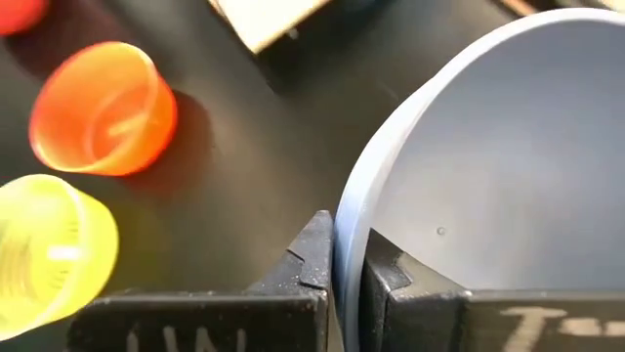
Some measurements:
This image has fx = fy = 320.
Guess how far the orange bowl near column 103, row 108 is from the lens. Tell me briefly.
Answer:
The orange bowl near column 103, row 108 lies at roughly 30.9 cm from the camera.
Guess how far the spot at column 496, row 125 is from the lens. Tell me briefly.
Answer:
The spot at column 496, row 125 lies at roughly 12.1 cm from the camera.
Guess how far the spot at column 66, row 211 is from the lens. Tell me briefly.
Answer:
The spot at column 66, row 211 lies at roughly 28.0 cm from the camera.
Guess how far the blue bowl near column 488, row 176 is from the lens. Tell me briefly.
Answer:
The blue bowl near column 488, row 176 lies at roughly 12.9 cm from the camera.
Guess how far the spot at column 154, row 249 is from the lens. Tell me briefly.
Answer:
The spot at column 154, row 249 lies at roughly 25.6 cm from the camera.
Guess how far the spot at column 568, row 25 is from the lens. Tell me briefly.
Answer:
The spot at column 568, row 25 lies at roughly 8.9 cm from the camera.
